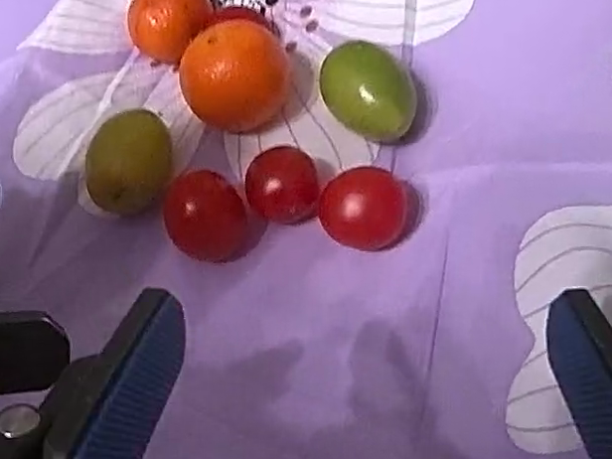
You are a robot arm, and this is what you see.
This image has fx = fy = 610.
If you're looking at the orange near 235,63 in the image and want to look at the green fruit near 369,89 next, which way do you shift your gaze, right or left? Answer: Right.
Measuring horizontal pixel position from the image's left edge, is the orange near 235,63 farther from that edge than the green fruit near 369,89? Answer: No.
